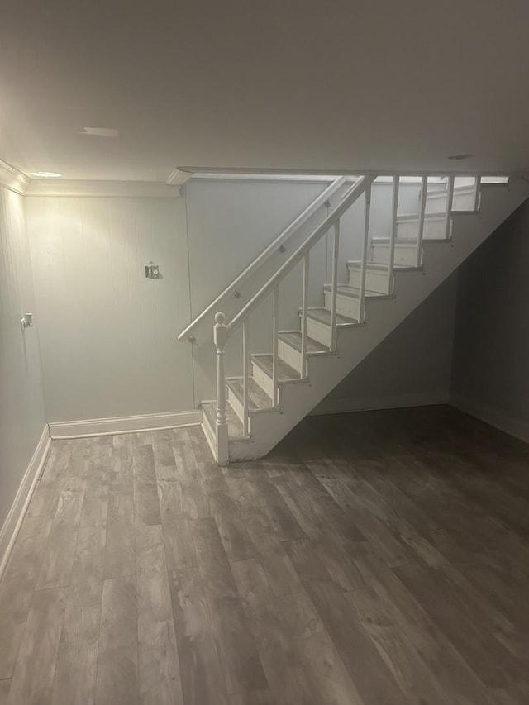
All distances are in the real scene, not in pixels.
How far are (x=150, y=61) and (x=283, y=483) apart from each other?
240 centimetres

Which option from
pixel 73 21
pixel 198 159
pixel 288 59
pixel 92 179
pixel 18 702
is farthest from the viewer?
pixel 92 179

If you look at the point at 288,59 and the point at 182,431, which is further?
the point at 182,431

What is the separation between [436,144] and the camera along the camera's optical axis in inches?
89.2

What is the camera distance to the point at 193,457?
342cm

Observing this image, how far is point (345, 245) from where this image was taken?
4031 millimetres

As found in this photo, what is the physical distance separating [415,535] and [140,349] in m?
2.33

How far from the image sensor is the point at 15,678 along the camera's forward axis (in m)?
1.69

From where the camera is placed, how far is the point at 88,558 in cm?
233

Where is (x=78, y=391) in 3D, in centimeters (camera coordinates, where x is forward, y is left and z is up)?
(374, 139, -29)

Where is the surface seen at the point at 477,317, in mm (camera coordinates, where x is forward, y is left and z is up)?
(4156, -1763, 288)

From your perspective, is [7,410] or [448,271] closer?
[7,410]

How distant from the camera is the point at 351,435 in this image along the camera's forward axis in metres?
3.84

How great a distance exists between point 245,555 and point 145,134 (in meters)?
1.89

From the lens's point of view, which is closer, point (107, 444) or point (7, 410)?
point (7, 410)

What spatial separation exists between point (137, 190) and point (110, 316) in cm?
92

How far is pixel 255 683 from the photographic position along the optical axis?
1665 mm

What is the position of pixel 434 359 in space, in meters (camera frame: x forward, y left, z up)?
(4.47, -1.51, -0.06)

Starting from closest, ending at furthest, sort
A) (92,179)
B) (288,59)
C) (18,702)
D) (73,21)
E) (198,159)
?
(73,21)
(288,59)
(18,702)
(198,159)
(92,179)

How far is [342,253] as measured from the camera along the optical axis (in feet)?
13.3

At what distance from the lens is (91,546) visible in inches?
95.2

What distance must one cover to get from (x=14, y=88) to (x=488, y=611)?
2.44 metres

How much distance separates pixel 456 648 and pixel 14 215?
10.4 ft
